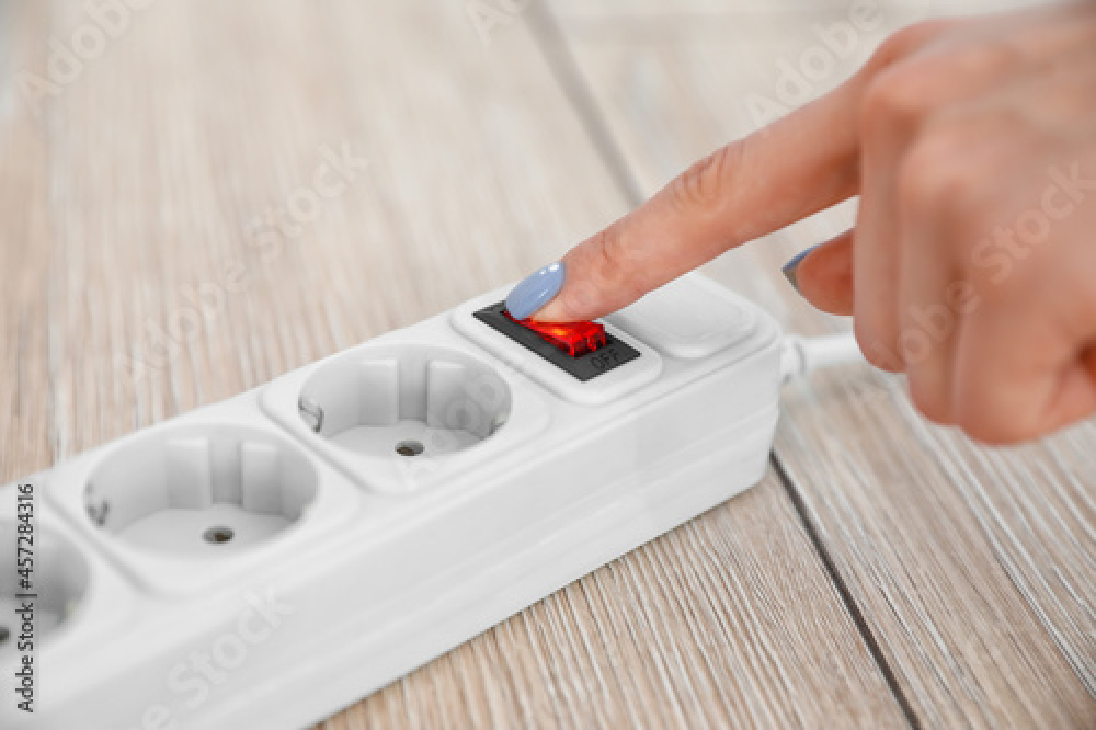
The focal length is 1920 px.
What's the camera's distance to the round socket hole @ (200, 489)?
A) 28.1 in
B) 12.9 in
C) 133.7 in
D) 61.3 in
B)

